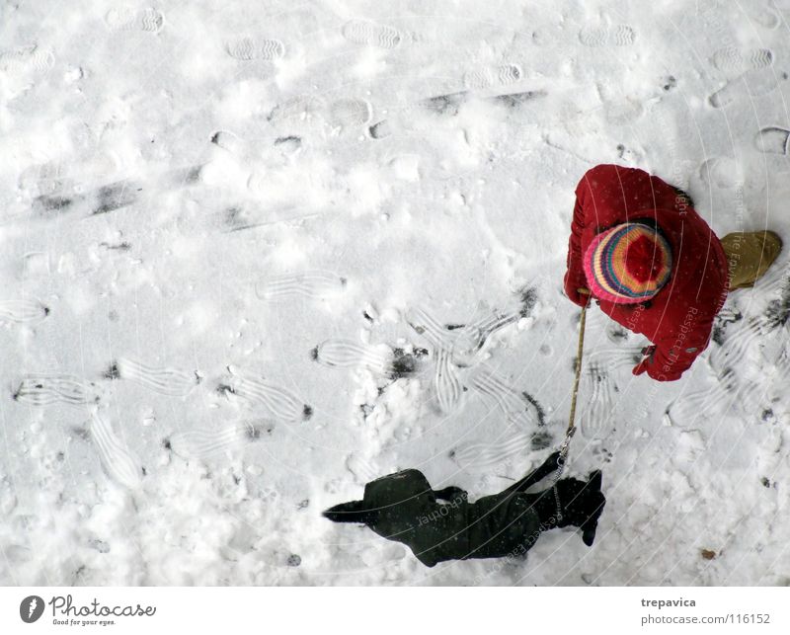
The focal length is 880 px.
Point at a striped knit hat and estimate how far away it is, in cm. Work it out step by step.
Pixel: (627, 264)
Endpoints: (587, 280), (669, 247)
Apparent size = sqrt((669 - 587)^2 + (280 - 247)^2) = 88 px
Actual size: about 22.2 cm
Distance = focal length * actual size / apparent size = 880 * 22.2 / 88 = 222.0 cm
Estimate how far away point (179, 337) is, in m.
2.876
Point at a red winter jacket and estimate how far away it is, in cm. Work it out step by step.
Pixel: (685, 279)
Endpoints: (604, 165), (697, 355)
Apparent size = sqrt((697 - 604)^2 + (355 - 165)^2) = 212 px
Actual size: about 58.9 cm
Distance = focal length * actual size / apparent size = 880 * 58.9 / 212 = 244.5 cm
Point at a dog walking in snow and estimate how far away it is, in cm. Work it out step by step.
Pixel: (478, 519)
Endpoints: (328, 517), (602, 508)
Apparent size = sqrt((602 - 328)^2 + (517 - 508)^2) = 274 px
Actual size: about 86.7 cm
Distance = focal length * actual size / apparent size = 880 * 86.7 / 274 = 278.5 cm
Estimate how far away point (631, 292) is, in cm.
222.2
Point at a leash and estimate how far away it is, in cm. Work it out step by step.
Pixel: (573, 412)
Endpoints: (557, 522), (589, 291)
Apparent size = sqrt((589 - 557)^2 + (522 - 291)^2) = 233 px
Actual size: about 73.6 cm
Distance = focal length * actual size / apparent size = 880 * 73.6 / 233 = 278.0 cm
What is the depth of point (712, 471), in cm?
283.0
